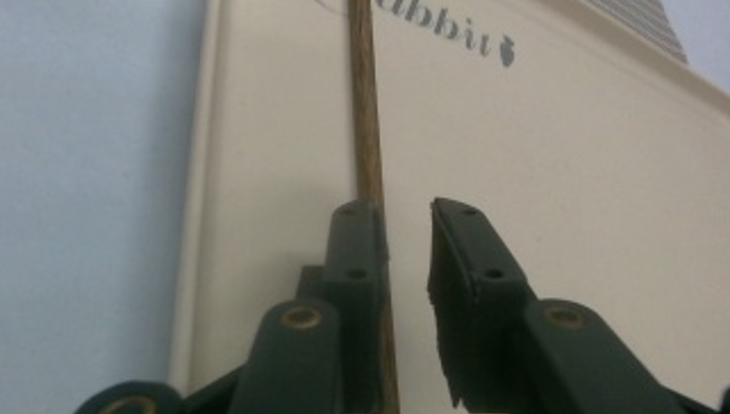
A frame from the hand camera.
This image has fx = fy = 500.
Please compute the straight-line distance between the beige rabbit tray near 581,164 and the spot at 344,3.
Approximately 0.118 m.
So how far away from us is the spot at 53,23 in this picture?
It's roughly 0.107 m from the lens.
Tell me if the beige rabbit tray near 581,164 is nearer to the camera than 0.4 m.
yes
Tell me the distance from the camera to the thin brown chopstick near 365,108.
Somewhere near 0.146 m.
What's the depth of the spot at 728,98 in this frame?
It's 0.329 m away.
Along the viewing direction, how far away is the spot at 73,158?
About 0.099 m.
